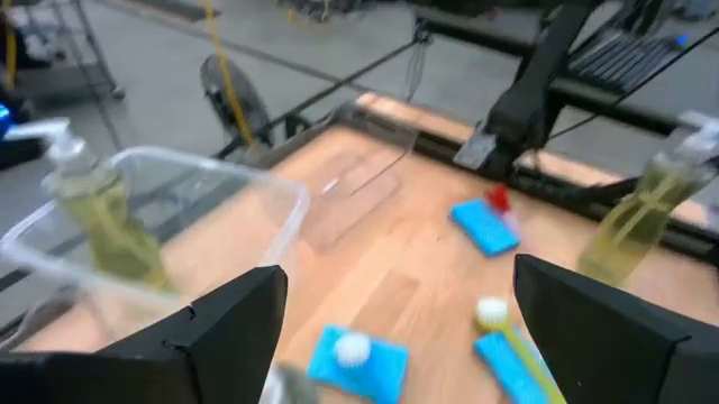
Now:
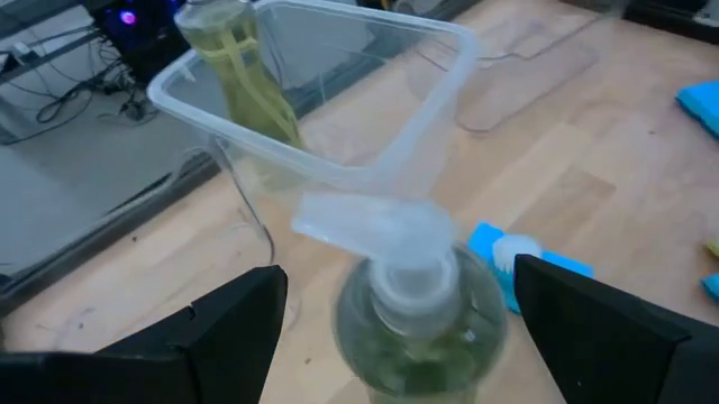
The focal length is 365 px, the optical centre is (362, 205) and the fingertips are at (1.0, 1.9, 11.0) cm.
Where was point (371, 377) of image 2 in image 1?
out of view
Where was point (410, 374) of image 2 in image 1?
out of view
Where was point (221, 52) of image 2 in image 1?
[88, 207]
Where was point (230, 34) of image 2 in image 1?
[98, 191]
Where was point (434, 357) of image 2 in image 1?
out of view
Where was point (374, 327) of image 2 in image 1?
out of view
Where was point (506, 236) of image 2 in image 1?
[346, 334]
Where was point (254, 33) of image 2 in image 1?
[119, 182]
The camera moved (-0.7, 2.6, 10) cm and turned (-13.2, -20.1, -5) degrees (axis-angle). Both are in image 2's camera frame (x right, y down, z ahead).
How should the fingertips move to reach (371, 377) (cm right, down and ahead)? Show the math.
Match in image 1: out of view, so can't triangulate
Depth ≈ 11.6 cm
Right of the camera = (x - centre x) * depth / focal length = (371 - 362) * 11.6 / 365 = 0.3 cm
Down from the camera = (y - centre y) * depth / focal length = (377 - 205) * 11.6 / 365 = 5.5 cm
Offset = (right, down, depth) - fingertips = (0.3, 5.5, 11.6) - (1.0, 1.9, 11.0) = (-0.7, 3.6, 0.6) cm
If I closed now, would that point be between the fingertips? no
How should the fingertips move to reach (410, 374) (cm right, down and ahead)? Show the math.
Match in image 1: out of view, so can't triangulate
Depth ≈ 11.2 cm
Right of the camera = (x - centre x) * depth / focal length = (410 - 362) * 11.2 / 365 = 1.5 cm
Down from the camera = (y - centre y) * depth / focal length = (374 - 205) * 11.2 / 365 = 5.2 cm
Offset = (right, down, depth) - fingertips = (1.5, 5.2, 11.2) - (1.0, 1.9, 11.0) = (0.5, 3.3, 0.2) cm
If I closed now, would that point be between the fingertips? no
